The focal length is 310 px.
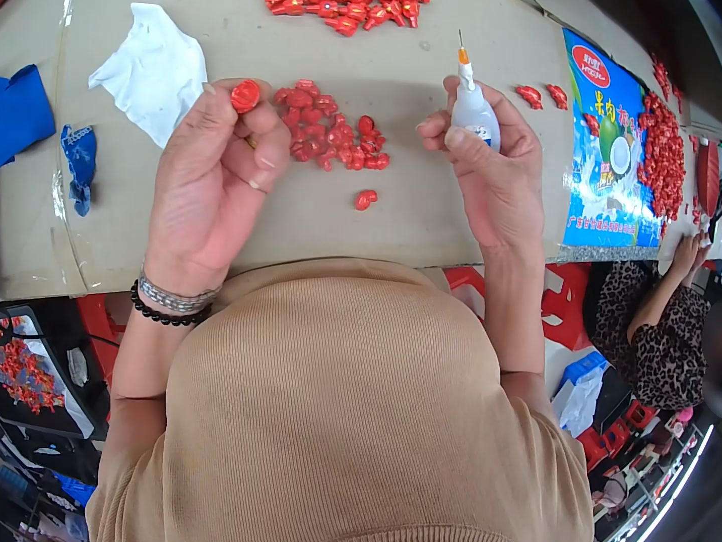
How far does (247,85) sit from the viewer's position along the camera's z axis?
134 millimetres

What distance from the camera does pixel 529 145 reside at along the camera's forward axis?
18.6 centimetres

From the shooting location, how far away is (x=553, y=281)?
124.7cm

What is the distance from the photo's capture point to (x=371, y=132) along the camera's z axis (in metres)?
0.231

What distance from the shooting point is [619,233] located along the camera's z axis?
0.376 meters

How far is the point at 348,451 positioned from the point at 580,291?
103.6 centimetres

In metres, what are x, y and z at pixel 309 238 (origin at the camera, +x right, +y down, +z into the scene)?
(-0.044, -0.028, 0.262)

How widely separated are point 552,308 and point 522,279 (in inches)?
48.31

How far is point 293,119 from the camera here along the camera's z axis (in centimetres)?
20.9

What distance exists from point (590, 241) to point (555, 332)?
0.761m

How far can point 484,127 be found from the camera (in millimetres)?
179

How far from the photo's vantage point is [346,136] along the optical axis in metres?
0.216

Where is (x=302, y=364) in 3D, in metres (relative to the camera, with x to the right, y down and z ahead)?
(-0.034, 0.056, 0.177)

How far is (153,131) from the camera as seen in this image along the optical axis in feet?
0.595

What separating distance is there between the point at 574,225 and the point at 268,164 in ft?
1.245

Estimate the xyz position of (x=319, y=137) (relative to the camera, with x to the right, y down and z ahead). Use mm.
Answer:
(-30, -103, 223)

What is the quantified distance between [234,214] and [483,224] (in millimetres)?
182
